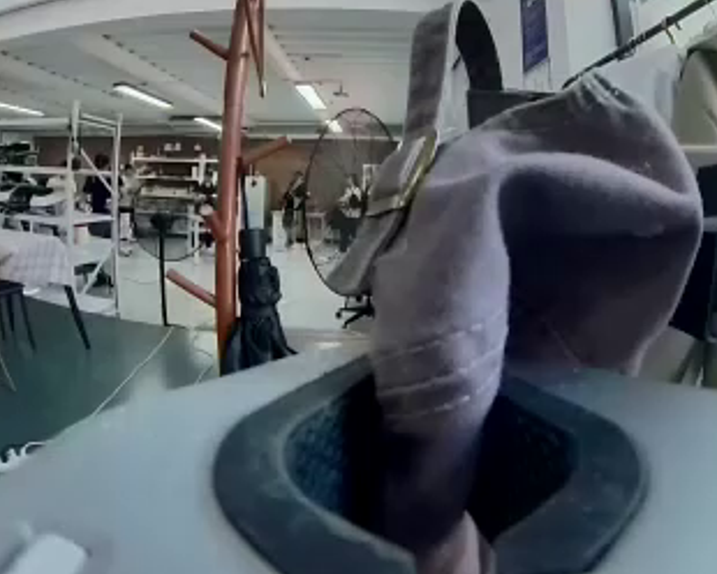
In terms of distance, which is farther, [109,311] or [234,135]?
[109,311]

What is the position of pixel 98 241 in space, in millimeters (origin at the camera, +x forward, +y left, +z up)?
(3367, 2749, 301)

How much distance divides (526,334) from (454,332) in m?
0.041

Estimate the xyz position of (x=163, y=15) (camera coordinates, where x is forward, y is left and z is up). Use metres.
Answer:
(1.925, 1.556, 1.853)

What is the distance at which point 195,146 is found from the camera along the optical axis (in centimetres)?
539.9

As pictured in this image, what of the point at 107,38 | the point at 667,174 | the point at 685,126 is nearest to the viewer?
the point at 667,174

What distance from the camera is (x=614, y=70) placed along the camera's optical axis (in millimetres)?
486

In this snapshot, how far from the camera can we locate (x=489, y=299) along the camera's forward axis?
78mm

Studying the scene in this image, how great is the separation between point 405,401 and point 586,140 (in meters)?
0.086

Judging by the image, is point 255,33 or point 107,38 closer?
point 255,33

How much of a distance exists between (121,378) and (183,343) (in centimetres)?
67.9

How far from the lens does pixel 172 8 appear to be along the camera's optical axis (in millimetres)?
1891

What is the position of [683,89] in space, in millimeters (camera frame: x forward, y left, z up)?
(335, -502, 268)

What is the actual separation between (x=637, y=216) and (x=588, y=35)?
151.3 centimetres

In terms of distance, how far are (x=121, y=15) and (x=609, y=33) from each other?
3.267 metres

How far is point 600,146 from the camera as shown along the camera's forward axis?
0.261ft

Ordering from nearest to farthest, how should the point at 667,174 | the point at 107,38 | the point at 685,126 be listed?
the point at 667,174, the point at 685,126, the point at 107,38

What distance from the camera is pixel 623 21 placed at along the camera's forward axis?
0.876 meters

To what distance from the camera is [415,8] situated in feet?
5.929

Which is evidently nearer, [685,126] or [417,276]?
[417,276]

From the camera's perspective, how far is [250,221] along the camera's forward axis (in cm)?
51.8

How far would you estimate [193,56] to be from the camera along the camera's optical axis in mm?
3243

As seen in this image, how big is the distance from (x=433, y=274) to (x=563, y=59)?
1.494m
